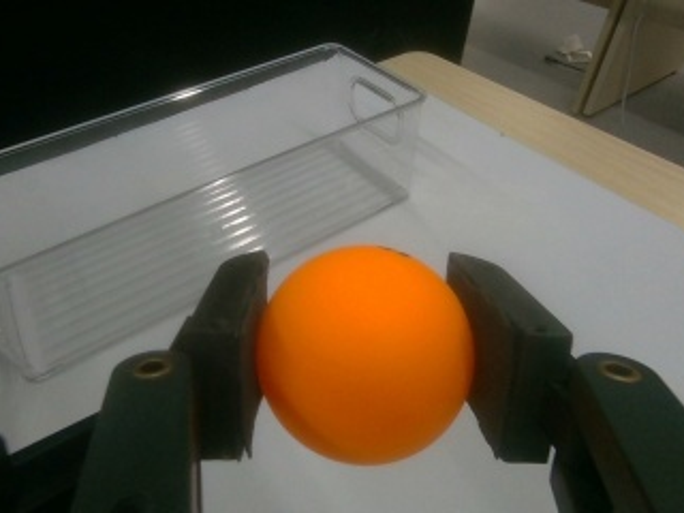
Point to the orange ball.
(x=364, y=353)
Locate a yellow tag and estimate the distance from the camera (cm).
Not in this picture
How far from the camera would you say point (x=665, y=257) is?
About 28.7 cm
